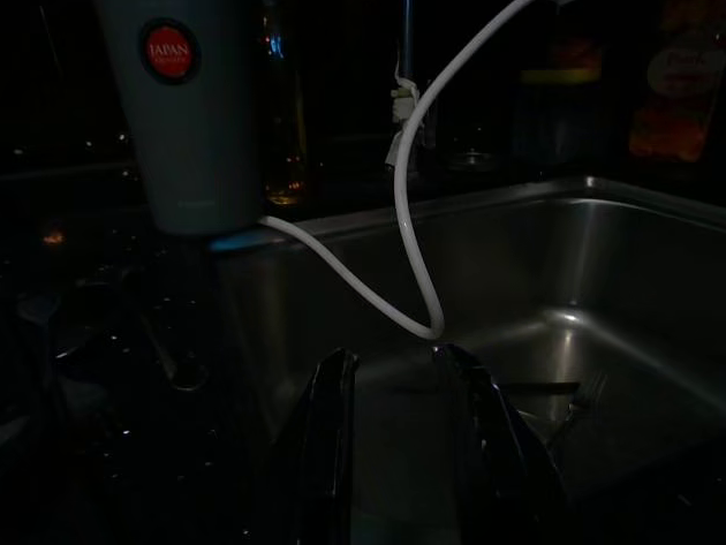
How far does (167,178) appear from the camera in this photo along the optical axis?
0.43 metres

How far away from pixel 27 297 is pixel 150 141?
0.564ft

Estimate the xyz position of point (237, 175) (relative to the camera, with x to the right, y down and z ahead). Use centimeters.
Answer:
(-12.1, -9.4, 44.9)

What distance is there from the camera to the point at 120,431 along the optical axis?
8.21 inches

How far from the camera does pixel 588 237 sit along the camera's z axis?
623mm

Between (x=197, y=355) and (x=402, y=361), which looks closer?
(x=197, y=355)

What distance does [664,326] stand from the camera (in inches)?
22.49

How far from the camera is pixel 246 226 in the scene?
1.560 ft

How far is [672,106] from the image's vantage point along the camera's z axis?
610 mm

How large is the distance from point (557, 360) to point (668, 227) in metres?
0.21

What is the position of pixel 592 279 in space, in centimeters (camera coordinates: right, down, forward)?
(31.5, 0.9, 63.2)

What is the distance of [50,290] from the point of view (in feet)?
1.06

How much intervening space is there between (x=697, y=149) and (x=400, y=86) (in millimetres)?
412

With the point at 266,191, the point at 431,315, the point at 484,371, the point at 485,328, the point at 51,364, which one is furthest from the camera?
the point at 485,328

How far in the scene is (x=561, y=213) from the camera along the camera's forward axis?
62.4cm

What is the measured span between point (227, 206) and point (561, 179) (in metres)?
0.45

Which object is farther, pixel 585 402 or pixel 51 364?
pixel 585 402

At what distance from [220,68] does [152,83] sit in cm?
5.7

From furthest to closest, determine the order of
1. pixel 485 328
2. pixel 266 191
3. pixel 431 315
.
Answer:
pixel 485 328 > pixel 266 191 > pixel 431 315

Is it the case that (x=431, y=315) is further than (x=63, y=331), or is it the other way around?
(x=431, y=315)

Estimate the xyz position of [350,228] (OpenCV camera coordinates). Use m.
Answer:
(-0.014, -0.051, 0.536)

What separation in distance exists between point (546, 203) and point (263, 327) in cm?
40.3

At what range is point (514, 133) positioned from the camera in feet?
2.23
